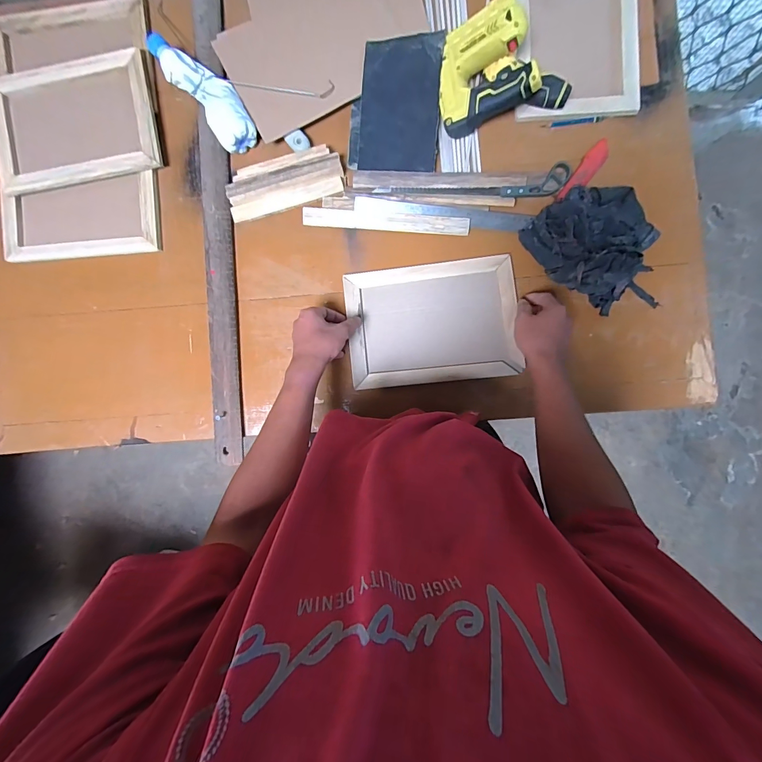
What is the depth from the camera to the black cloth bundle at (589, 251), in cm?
59.3
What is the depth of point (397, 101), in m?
0.62
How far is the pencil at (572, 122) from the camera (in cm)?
63.2
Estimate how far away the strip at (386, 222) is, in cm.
63.7
